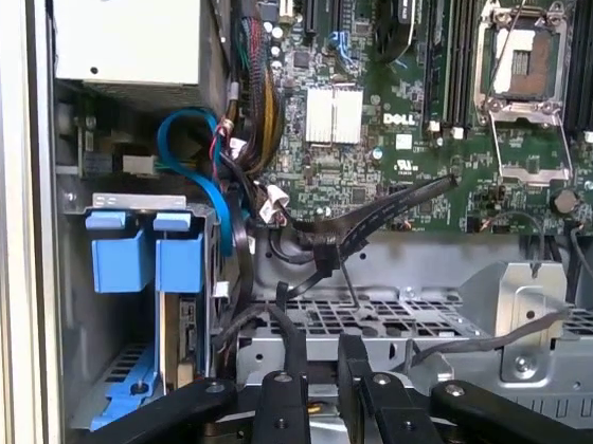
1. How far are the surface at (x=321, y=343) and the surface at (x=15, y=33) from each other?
Just about 23.0 centimeters.
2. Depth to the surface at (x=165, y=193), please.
26.3 centimeters from the camera.
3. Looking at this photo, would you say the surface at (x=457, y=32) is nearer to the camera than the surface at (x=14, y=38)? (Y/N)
N
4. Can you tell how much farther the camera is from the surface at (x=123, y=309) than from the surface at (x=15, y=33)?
12.6 centimeters.
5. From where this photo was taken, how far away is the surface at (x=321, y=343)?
I'd say 27.3 centimeters.
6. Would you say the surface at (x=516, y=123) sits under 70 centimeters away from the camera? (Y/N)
Y
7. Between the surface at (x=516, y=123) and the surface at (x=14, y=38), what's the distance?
approx 35.1 centimeters
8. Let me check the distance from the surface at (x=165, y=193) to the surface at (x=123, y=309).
Close to 9.5 centimeters.
